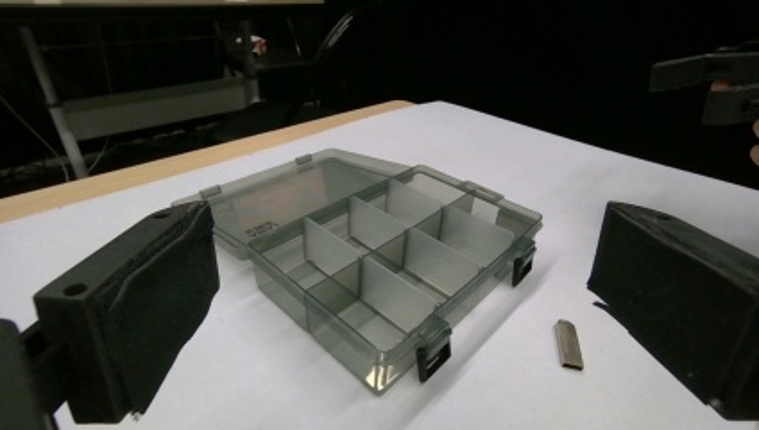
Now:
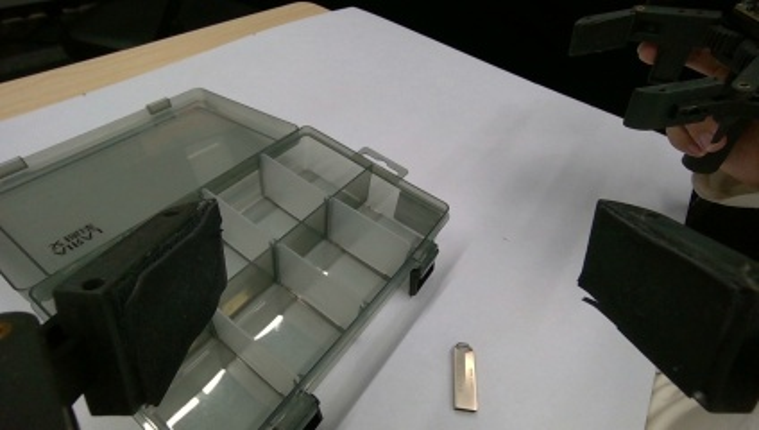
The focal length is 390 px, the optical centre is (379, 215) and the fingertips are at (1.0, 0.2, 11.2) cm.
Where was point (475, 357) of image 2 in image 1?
[578, 331]
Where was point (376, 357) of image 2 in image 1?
[488, 326]
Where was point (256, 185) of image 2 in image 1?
[382, 205]
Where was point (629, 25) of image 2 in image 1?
[700, 67]
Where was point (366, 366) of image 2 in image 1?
[479, 331]
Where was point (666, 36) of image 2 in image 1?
[736, 73]
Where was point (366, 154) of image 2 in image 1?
[468, 185]
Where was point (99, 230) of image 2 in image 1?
[276, 224]
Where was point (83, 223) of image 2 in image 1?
[264, 220]
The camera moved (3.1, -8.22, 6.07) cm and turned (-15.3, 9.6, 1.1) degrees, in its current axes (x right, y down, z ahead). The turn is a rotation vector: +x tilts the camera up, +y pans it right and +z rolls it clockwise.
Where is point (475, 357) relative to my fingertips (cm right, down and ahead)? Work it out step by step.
Same point in image 1: (578, 331)
Lens distortion: small
Corrected for the turn = (578, 331) rotated by (15.3, -9.6, -1.1) degrees = (496, 217)
Disparity in y = 217 - 357 = -140 px
Pixels from centre = 217 - 215 = 2 px
Depth = (focal length * move down - pixels from centre * move ahead) / disparity = (390 * (-8.22) - 2 * 6.07) / (-140) = (-3205.8 - 12.14) / (-140) = -3217.94 / (-140) = 23.0 cm
Right of the camera = (x - centre x) * depth / focal length = (475 - 379) * 23.0 / 390 = 5.7 cm
Down from the camera = (y - centre y) * depth / focal length = (357 - 215) * 23.0 / 390 = 8.4 cm
Offset = (right, down, depth) - fingertips = (5.7, 8.4, 23.0) - (1.0, 0.2, 11.2) = (4.7, 8.2, 11.8) cm
Would closing now pinch that exact spot? no
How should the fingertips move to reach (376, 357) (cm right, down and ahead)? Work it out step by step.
Same point in image 1: (488, 326)
Lens distortion: small
Corrected for the turn = (488, 326) rotated by (15.3, -9.6, -1.1) degrees = (418, 216)
Disparity in y = 216 - 357 = -141 px
Pixels from centre = 216 - 215 = 1 px
Depth = (focal length * move down - pixels from centre * move ahead) / disparity = (390 * (-8.22) - 1 * 6.07) / (-141) = (-3205.8 - 6.07) / (-141) = -3211.87 / (-141) = 22.8 cm
Right of the camera = (x - centre x) * depth / focal length = (376 - 379) * 22.8 / 390 = -0.2 cm
Down from the camera = (y - centre y) * depth / focal length = (357 - 215) * 22.8 / 390 = 8.3 cm
Offset = (right, down, depth) - fingertips = (-0.2, 8.3, 22.8) - (1.0, 0.2, 11.2) = (-1.2, 8.1, 11.6) cm
Would closing now pinch that exact spot? no
